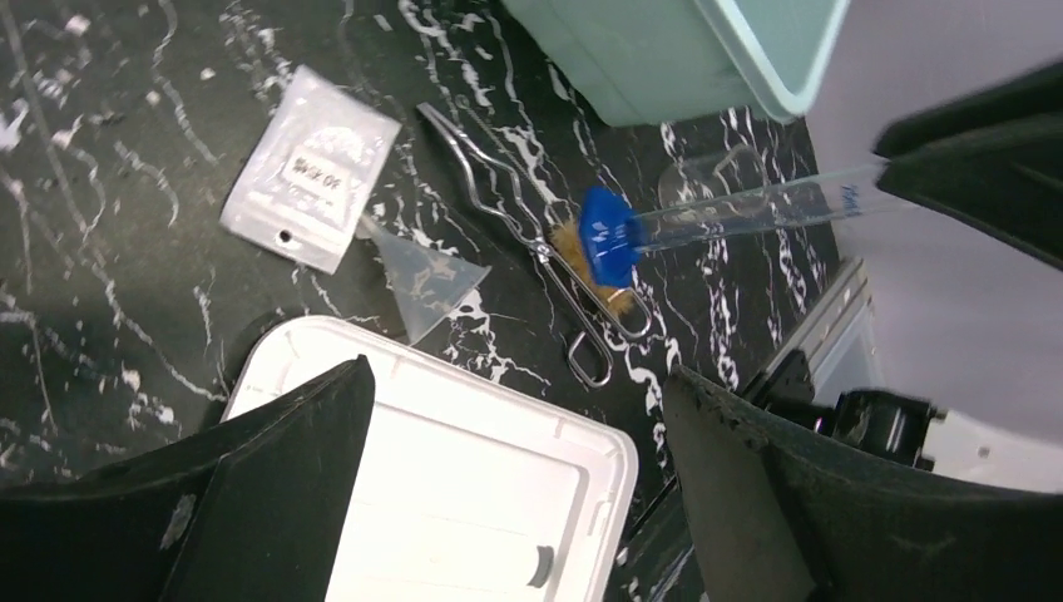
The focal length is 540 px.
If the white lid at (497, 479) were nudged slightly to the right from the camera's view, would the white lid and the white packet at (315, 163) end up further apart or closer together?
further apart
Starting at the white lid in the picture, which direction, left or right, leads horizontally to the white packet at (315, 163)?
left
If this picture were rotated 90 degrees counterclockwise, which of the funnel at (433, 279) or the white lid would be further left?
the funnel
